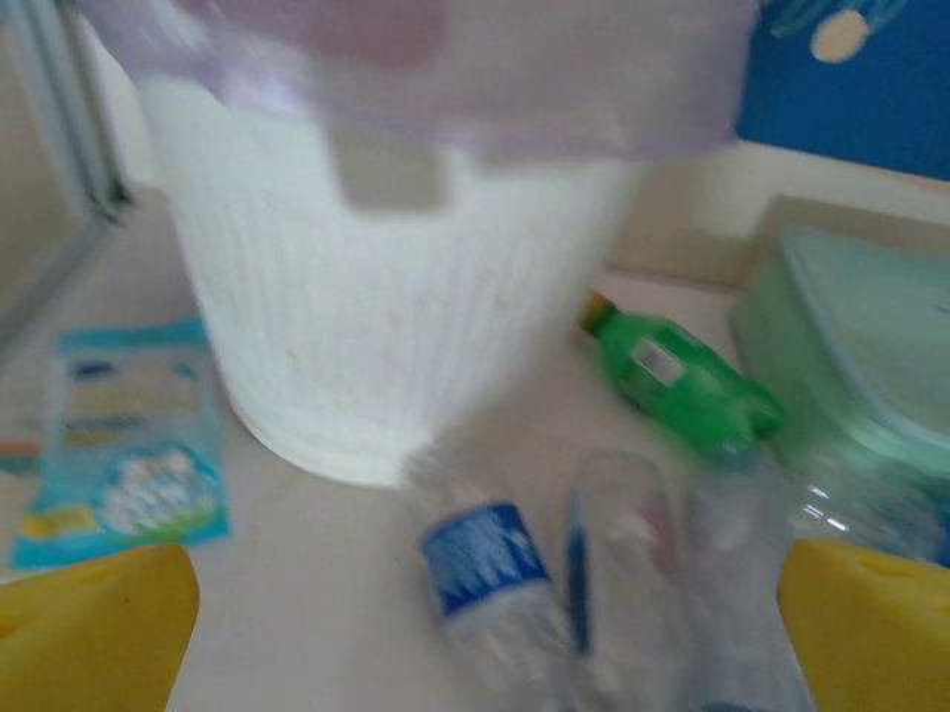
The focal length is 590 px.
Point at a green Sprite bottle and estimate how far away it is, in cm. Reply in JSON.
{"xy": [661, 367], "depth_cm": 38.7}
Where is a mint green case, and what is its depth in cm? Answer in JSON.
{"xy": [842, 322], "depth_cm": 39.2}
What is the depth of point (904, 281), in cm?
44.3
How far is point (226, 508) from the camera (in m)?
0.314
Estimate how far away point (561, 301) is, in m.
0.257
